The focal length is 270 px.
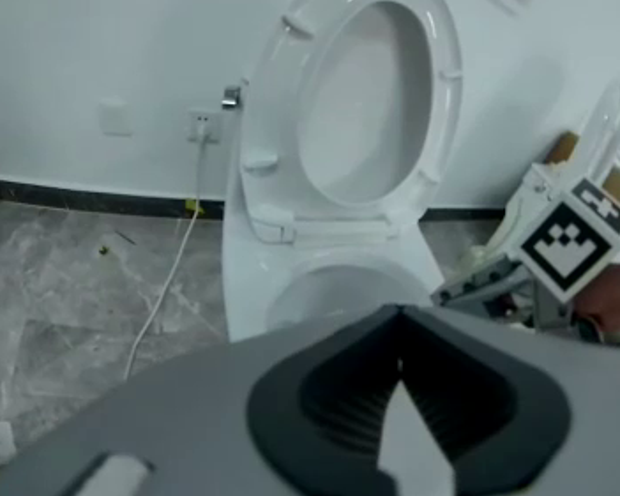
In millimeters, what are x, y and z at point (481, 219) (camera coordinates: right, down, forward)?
(912, -117, 1233)

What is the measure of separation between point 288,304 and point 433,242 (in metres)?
0.802

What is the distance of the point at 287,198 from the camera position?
16.47 inches

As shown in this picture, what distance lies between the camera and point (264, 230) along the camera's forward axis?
0.430 metres

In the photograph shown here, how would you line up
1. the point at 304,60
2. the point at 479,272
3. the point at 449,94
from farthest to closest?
1. the point at 449,94
2. the point at 304,60
3. the point at 479,272

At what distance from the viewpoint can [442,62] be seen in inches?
12.03

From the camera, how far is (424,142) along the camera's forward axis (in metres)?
0.378

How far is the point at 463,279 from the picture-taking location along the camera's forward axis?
25.7 centimetres

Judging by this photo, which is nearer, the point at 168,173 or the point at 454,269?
the point at 168,173

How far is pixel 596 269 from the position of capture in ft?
0.397

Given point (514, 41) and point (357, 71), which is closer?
point (357, 71)

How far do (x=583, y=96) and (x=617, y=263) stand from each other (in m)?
1.343

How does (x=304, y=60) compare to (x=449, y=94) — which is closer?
(x=304, y=60)

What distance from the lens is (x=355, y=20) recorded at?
0.281 meters

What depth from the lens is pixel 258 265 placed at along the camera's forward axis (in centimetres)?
43.1

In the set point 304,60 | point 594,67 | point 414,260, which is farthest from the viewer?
point 594,67

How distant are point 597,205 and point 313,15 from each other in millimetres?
369

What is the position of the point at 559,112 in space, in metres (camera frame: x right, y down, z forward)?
(1.101, -0.569, 0.736)

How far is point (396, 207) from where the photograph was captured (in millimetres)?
478

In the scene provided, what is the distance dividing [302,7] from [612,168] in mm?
1378

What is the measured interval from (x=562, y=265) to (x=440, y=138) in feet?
1.065

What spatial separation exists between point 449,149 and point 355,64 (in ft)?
0.749

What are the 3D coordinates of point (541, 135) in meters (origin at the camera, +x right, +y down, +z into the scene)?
(1.053, -0.482, 0.836)
